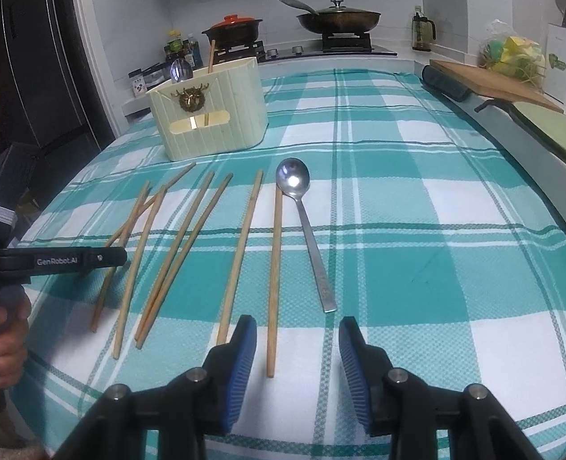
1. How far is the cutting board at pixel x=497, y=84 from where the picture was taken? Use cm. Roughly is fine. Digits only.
34
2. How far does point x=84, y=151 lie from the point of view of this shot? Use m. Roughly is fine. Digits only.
0.93
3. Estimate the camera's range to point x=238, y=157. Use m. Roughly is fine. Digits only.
0.37
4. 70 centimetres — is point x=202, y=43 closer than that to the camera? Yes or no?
No.
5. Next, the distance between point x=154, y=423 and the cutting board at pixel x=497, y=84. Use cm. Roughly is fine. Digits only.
62
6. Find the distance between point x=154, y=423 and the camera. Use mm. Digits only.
62
